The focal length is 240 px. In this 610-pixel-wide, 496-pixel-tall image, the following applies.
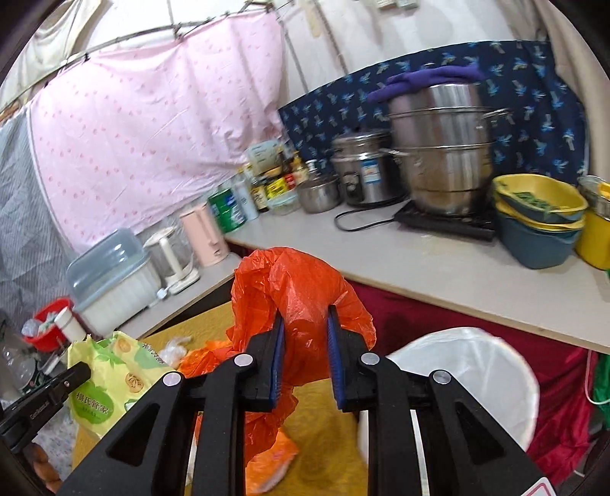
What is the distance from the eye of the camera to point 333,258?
58.2 centimetres

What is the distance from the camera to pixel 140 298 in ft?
2.339

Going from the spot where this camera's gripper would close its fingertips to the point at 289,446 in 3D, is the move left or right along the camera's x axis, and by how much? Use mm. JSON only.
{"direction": "left", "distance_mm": 23}

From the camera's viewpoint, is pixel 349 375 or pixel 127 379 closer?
pixel 349 375

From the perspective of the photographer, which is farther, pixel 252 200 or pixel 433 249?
pixel 252 200

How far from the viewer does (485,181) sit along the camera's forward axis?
0.410 m

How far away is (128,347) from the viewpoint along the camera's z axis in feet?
0.519

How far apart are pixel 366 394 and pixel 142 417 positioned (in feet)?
0.228

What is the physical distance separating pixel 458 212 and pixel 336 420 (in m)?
0.503

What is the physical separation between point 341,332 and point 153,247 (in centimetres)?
90.0

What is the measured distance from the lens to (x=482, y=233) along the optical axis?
0.418 meters

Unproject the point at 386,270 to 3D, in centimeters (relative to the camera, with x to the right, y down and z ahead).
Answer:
(16.6, 2.9, 47.2)

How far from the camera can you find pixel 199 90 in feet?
2.828

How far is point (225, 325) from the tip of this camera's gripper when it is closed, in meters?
0.449

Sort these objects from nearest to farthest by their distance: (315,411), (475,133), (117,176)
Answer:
(315,411), (475,133), (117,176)

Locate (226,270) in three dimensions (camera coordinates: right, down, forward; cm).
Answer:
(-30.1, 5.4, 84.7)

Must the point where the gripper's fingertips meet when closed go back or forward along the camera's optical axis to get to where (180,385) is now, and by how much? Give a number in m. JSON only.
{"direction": "back", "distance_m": 0.070}

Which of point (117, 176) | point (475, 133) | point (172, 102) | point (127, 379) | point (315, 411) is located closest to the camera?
point (127, 379)

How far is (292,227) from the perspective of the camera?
85.2 centimetres

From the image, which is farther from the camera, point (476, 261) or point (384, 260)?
point (384, 260)

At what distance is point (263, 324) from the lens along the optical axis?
0.119 meters

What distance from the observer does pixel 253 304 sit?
121 millimetres

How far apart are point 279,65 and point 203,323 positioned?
4.329 feet

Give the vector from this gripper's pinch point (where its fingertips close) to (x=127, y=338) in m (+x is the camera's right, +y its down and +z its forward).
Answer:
(-0.166, 0.040, 0.032)

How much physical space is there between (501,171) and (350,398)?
840mm

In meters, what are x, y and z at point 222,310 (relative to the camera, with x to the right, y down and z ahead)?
(-0.219, 0.141, 0.572)

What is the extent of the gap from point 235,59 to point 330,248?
1091 mm
